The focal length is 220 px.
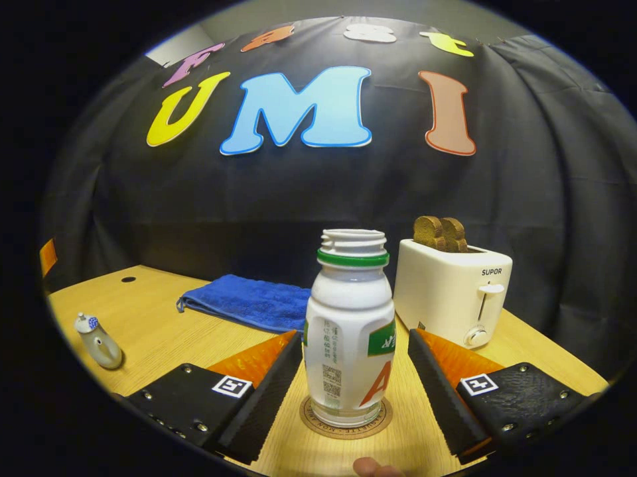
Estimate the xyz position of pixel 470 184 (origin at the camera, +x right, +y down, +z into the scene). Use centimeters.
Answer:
(34.3, -14.8, 37.9)

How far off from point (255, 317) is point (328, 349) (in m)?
0.28

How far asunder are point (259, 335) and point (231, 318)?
0.07 metres

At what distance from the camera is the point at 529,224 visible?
33.9cm

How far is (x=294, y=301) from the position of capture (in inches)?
15.35

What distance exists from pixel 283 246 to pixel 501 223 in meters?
0.53

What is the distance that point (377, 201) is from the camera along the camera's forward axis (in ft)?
1.35

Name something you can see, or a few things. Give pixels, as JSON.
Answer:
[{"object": "white plastic water bottle", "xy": [349, 331]}]

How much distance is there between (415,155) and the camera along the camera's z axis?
388 mm

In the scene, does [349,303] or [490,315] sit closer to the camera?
[349,303]

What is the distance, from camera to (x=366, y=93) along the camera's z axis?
1.238 ft

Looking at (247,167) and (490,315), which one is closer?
(490,315)

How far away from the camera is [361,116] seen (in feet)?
1.27

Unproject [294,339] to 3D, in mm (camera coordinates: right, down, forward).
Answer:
(-19, 78, 129)

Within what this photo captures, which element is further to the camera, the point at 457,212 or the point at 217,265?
the point at 217,265

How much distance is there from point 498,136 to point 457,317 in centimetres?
53.9

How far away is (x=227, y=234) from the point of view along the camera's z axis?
474 mm

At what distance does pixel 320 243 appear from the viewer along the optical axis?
443 millimetres
